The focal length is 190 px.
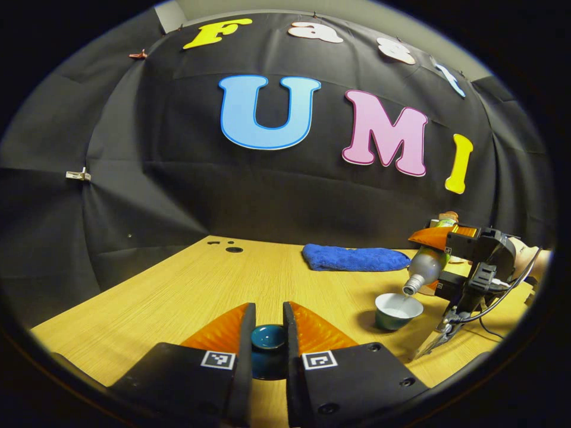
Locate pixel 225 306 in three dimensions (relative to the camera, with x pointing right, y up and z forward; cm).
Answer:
(-9.2, -16.7, 25.4)

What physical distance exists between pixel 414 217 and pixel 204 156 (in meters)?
0.853

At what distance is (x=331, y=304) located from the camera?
300 millimetres

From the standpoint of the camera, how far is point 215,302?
0.258 metres

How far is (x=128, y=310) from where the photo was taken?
6.58 inches

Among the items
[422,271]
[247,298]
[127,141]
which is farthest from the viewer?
[127,141]

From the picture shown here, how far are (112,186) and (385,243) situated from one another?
107.8 cm

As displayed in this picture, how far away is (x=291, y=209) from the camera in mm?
653

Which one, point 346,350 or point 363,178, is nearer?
point 346,350

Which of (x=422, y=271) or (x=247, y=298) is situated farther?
(x=247, y=298)

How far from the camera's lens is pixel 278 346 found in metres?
0.082

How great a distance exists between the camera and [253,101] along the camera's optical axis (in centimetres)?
51.6

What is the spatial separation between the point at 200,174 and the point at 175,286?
1.487 feet

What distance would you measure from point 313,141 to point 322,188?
7.07 inches

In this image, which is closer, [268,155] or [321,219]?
[268,155]

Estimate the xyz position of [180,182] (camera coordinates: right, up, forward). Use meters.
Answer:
(-0.374, 0.130, 0.594)

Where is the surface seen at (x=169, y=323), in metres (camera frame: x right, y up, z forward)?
(-0.151, -0.167, 0.175)

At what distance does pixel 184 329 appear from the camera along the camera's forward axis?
17.4 cm

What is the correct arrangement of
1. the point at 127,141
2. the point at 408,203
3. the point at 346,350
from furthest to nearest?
the point at 408,203 > the point at 127,141 > the point at 346,350

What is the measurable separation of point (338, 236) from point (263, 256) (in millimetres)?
302

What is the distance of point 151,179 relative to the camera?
1.842 feet

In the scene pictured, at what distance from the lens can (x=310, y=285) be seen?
383 millimetres

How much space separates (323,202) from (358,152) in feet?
0.777
